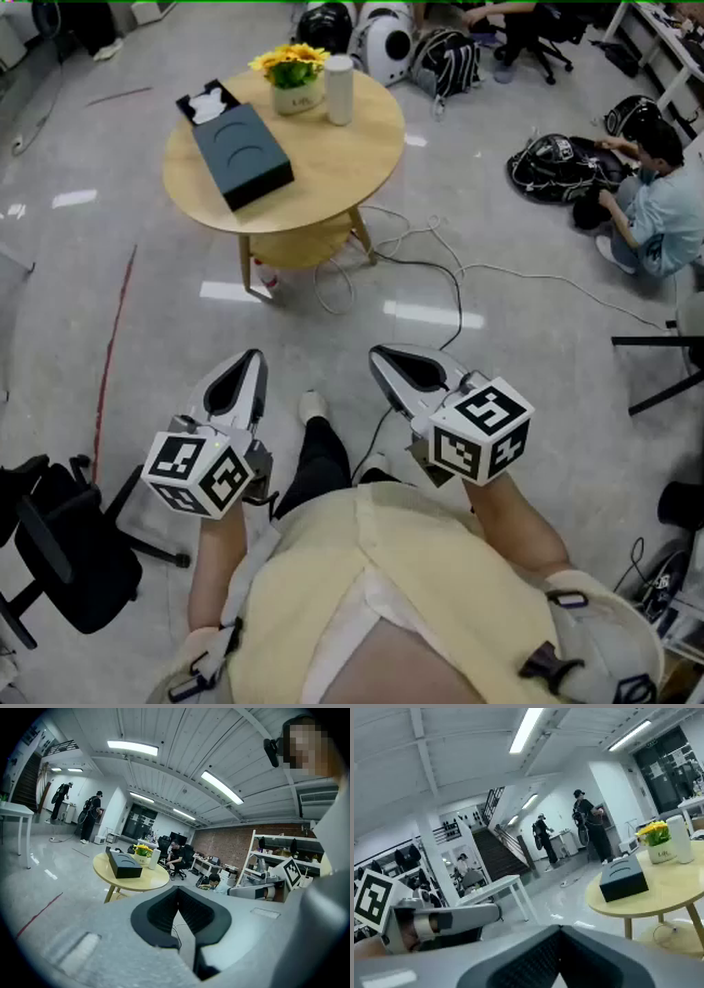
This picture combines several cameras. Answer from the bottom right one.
Query: So how far away from us is the box at pixel [623, 882] in this picture?
A: 0.3 meters
B: 0.2 meters
C: 0.7 meters
D: 0.5 meters
Result: D
Query: does the spot at [549, 908] exceed 6.1 meters in distance from the camera
A: No
B: Yes
Result: A
Query: I'm trying to tell which is farther from the camera, the spot at [682, 785] or the spot at [537, 797].
A: the spot at [537, 797]
B: the spot at [682, 785]
Result: A
Query: From the spot at [614, 817], how far is the box at pixel [623, 882]?
A: 2.5 meters
B: 3.5 meters
C: 5.1 meters
Result: B
Query: What's the depth to the spot at [614, 817]?
A: 3.4 meters
B: 1.9 meters
Result: A
